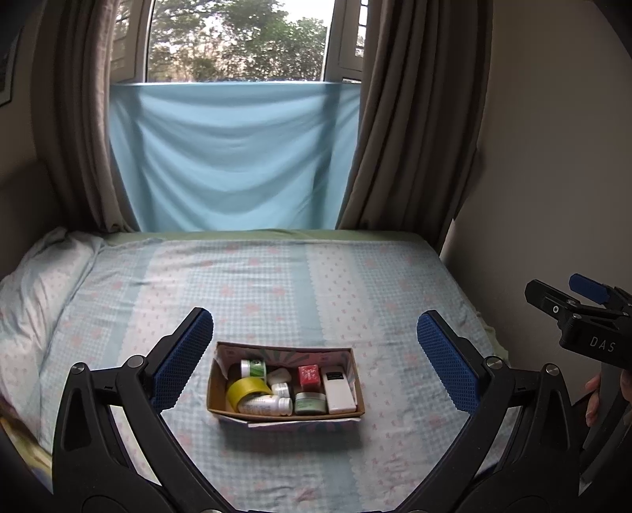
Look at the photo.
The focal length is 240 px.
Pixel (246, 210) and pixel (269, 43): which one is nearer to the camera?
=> pixel (269, 43)
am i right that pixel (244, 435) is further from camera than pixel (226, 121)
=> no
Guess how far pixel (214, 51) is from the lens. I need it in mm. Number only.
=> 758
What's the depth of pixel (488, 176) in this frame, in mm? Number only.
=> 838
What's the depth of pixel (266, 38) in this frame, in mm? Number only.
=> 770
